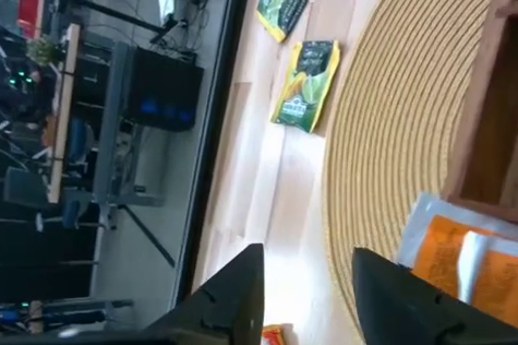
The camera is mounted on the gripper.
Euclidean distance, fingertips → the orange tea sachet seen at (517, 277)? Roughly is fine. Tell me briefly.
=> Estimated at 79 millimetres.
